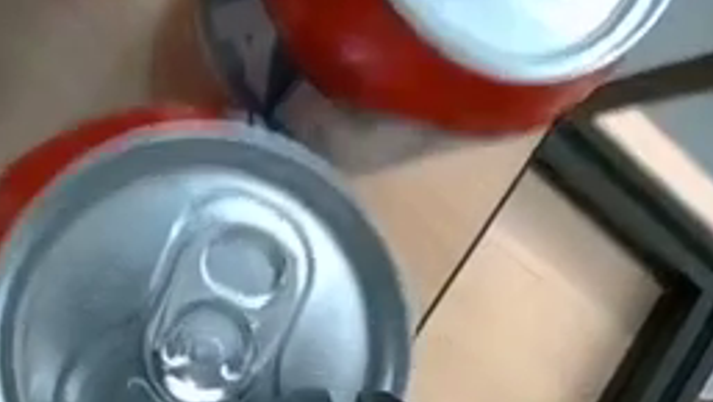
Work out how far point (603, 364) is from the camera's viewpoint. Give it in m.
0.325 meters.
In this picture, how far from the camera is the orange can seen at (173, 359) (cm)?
10.7 centimeters.
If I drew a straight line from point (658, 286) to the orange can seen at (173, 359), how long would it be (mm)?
264 millimeters.
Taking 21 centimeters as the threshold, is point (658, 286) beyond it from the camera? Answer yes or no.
Yes.
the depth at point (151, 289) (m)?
0.108 meters.
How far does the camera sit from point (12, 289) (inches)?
4.1 inches.
